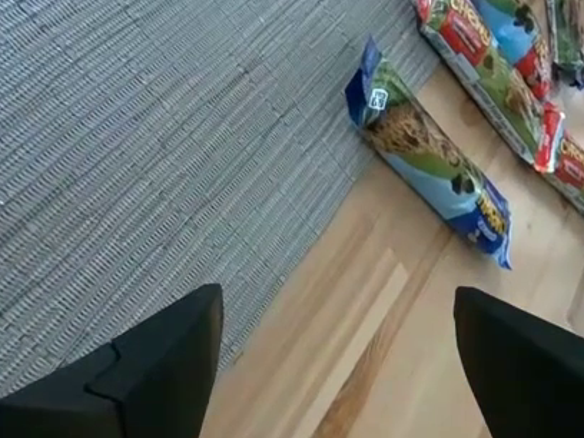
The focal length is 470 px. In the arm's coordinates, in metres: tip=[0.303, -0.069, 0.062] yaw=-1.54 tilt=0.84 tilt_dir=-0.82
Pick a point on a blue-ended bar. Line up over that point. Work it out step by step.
Blue-ended bar: pixel (430, 155)
Where the gripper would land: (219, 310)
Error right in the picture: about 0.086 m
Error up in the picture: about 0.065 m
Picture right, in the arm's axes = (cos(yaw), sin(yaw)) = (cos(-1.54), sin(-1.54)) = (0.031, -1.000)
Picture up, in the arm's axes = (-sin(yaw), cos(yaw)) = (1.000, 0.031)
Move = error right * picture right + error up * picture up = 0.086 * (0.031, -1.000) + 0.065 * (1.000, 0.031) = (0.068, -0.084) m
Goal = tip + move = (0.303, -0.069) + (0.068, -0.084) = (0.371, -0.153) m
Distance to move = sqrt(0.068^2 + (-0.084)^2) = 0.108 m
Lined up already (within 0.02 m)? 0.108 >= 0.02, so no
